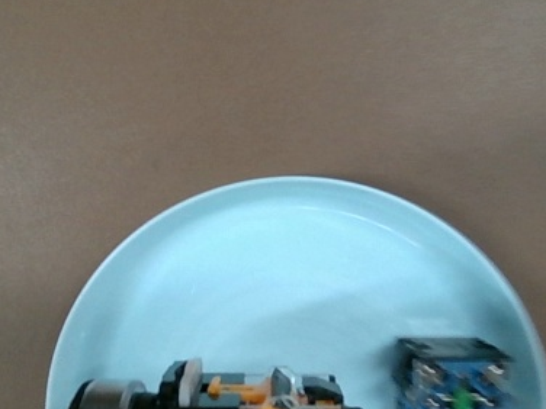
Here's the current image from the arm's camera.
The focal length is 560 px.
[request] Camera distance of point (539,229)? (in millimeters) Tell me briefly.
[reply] Depth: 219 millimetres.
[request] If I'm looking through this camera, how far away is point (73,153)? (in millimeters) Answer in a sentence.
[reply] That's 219 millimetres.
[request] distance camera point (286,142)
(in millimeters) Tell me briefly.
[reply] Close to 218 millimetres.
